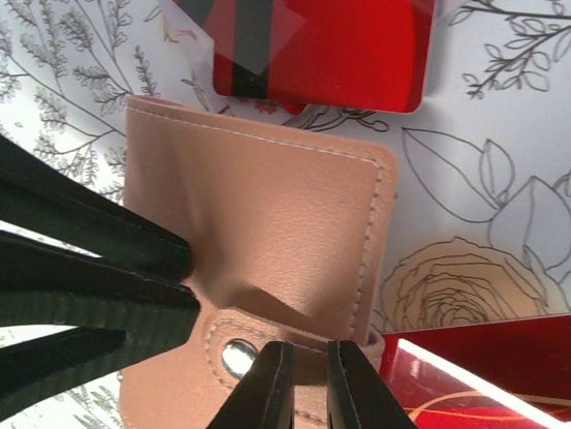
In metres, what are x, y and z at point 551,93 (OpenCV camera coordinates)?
(0.048, -0.022, 0.077)

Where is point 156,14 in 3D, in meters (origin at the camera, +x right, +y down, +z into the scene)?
(-0.036, -0.056, 0.124)

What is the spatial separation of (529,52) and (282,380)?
73 mm

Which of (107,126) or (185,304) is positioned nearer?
(185,304)

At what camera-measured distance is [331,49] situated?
9.4 cm

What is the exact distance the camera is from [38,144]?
16.8 cm

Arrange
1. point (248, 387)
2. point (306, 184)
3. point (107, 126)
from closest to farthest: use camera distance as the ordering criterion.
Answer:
point (248, 387) → point (306, 184) → point (107, 126)

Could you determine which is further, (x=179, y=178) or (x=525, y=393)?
(x=179, y=178)

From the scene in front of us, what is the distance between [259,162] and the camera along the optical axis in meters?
0.097

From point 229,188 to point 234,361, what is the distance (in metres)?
0.040

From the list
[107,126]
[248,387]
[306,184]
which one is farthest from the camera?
[107,126]

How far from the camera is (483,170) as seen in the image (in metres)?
0.086

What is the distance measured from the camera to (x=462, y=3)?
8.2cm

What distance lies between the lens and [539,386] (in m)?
0.089

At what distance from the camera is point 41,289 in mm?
76

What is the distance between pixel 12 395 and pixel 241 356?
46 mm

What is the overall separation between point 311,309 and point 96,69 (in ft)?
0.341

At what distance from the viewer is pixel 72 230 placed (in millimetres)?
97

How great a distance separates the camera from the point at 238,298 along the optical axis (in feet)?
0.348

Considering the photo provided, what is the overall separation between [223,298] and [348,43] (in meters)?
0.065

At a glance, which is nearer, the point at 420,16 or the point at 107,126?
the point at 420,16

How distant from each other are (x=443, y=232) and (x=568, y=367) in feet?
0.117

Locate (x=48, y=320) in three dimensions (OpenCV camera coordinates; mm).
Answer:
(-42, 19, 80)
